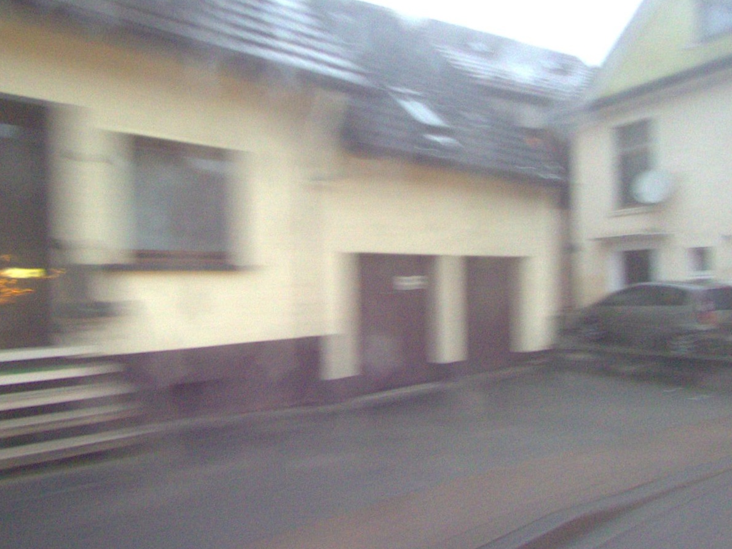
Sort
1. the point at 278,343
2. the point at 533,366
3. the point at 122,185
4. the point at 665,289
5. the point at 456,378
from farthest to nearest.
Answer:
1. the point at 665,289
2. the point at 533,366
3. the point at 456,378
4. the point at 278,343
5. the point at 122,185

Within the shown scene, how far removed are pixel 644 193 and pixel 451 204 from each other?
8966mm

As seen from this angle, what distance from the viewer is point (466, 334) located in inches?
413

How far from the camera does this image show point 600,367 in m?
11.3

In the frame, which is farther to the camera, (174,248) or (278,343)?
(278,343)

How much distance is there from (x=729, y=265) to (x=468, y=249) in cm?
888

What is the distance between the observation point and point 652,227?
56.7 feet

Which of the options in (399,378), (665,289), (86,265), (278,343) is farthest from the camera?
(665,289)

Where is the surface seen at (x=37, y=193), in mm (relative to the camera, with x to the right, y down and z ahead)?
(-3198, -760, 5671)

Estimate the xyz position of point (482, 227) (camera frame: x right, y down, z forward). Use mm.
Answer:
(1935, -761, 10620)

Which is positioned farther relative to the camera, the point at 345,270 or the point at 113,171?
the point at 345,270

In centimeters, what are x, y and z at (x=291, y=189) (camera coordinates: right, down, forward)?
(-95, -102, 764)

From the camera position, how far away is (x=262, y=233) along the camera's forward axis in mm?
7303

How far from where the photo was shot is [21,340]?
549 cm

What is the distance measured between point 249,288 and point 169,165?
5.39 feet

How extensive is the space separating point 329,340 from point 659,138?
1302cm

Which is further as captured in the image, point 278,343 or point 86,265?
point 278,343

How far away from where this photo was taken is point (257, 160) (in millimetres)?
7255

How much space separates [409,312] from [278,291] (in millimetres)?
2778

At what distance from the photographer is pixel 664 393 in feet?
30.5

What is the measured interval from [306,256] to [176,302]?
193 centimetres

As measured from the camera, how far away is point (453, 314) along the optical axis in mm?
9997

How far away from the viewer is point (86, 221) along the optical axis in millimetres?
5752
